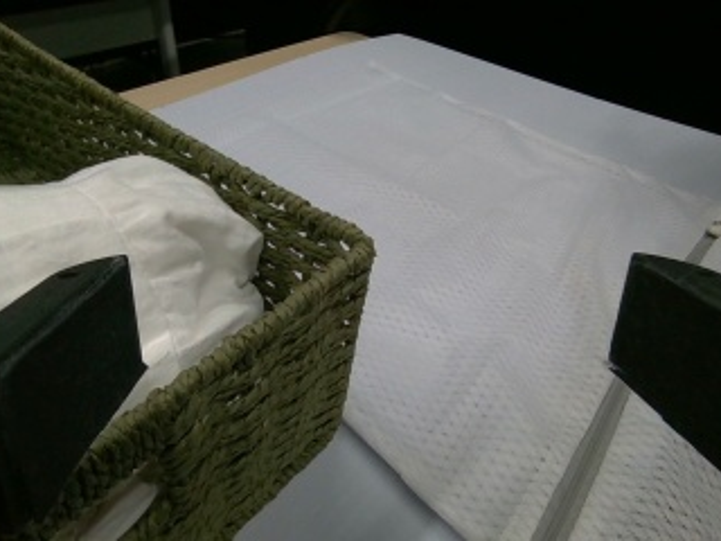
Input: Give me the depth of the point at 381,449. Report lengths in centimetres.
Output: About 23.9 centimetres.
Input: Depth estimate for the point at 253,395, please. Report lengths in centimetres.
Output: About 15.2 centimetres.
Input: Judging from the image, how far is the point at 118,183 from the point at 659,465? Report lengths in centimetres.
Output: About 27.9 centimetres.
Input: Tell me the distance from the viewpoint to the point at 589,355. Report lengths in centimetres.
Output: About 29.8 centimetres.
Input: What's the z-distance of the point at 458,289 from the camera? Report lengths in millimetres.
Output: About 326 millimetres.
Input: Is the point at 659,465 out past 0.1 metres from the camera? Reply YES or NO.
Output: YES.
